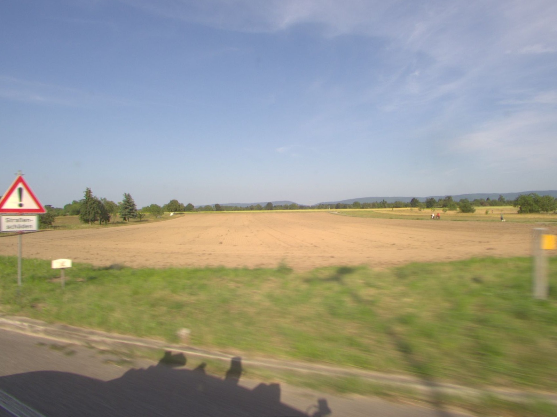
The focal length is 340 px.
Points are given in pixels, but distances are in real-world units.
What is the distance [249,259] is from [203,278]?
6.51 meters

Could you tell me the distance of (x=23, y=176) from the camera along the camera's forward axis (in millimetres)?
7003

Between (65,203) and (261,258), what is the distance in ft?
25.5

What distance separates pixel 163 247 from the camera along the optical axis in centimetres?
2138

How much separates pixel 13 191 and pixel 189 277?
373 cm

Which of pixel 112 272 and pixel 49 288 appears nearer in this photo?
pixel 49 288

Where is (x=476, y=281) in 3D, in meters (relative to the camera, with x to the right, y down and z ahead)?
(3.57, 1.28, 6.02)

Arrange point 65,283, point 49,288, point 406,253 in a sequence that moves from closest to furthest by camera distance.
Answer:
point 49,288, point 65,283, point 406,253

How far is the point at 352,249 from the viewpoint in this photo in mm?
18112

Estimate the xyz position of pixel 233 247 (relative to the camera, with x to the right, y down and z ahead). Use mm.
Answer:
(-2644, 2251, 20329)

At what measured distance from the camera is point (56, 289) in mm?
6255

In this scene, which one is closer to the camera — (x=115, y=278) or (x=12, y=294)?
(x=12, y=294)

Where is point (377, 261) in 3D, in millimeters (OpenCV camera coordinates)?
(3580, 1851, 12202)

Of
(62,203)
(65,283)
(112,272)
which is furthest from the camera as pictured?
(112,272)

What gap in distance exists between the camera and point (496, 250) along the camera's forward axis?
54.2 ft

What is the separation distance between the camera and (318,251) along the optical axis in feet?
55.8

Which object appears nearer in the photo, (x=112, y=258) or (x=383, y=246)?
(x=112, y=258)

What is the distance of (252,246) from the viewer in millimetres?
20954

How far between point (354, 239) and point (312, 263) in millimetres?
14070

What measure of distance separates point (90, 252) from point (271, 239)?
42.6ft

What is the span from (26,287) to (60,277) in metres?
1.42

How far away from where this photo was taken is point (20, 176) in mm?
6951

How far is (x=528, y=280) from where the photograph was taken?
631 cm
